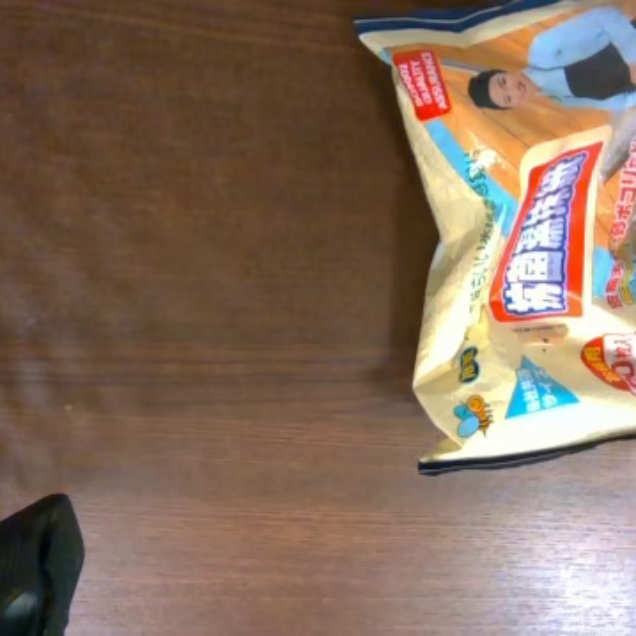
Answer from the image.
- For the snack packet @ (528, 77), what's the left/right correction for the gripper in centimeters? A rough figure will do. Answer in a sentence.
- For the fingers to line up with the snack packet @ (528, 77), the hand should shift 6 cm to the right.
- From the tips of the fingers, how far forward along the approach axis is the snack packet @ (528, 77) in centimeters? A rough figure will do. Answer in a sentence.
- The fingertips would draw level with the snack packet @ (528, 77) after a forward move of 17 cm.
